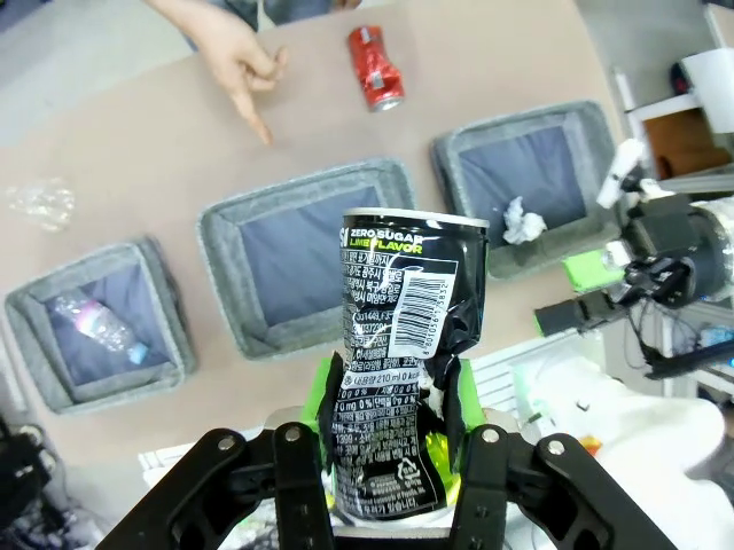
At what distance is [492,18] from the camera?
589 mm

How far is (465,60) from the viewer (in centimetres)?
59.3

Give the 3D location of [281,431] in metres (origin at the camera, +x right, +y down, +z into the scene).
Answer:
(-0.025, 0.041, 0.106)

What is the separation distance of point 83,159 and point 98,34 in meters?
1.257

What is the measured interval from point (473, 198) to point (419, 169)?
9.4 cm

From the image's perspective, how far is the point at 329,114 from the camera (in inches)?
22.83

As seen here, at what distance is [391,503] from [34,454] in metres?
2.057

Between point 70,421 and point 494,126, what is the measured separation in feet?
2.911

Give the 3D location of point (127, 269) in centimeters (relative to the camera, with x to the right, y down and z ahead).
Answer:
(-37.3, -1.8, 56.1)

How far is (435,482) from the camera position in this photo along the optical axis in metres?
0.127

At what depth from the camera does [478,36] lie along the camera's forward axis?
0.590m

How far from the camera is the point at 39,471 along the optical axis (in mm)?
1271

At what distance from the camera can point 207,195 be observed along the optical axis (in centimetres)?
57.2

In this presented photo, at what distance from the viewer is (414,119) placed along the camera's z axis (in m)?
0.597

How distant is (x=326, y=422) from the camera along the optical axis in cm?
12.1

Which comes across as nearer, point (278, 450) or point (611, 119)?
point (278, 450)

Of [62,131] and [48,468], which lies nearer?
[62,131]

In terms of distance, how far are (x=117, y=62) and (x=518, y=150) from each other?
153.6cm

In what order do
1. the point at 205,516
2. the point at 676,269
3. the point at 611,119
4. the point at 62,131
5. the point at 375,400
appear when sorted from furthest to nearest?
the point at 611,119 → the point at 62,131 → the point at 676,269 → the point at 375,400 → the point at 205,516

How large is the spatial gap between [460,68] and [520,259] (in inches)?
12.65

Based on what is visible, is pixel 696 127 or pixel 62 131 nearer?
pixel 62 131

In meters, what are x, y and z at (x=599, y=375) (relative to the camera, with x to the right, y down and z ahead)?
(0.442, 0.183, 0.714)

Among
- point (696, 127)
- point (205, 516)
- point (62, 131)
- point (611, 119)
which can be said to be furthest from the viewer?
point (696, 127)
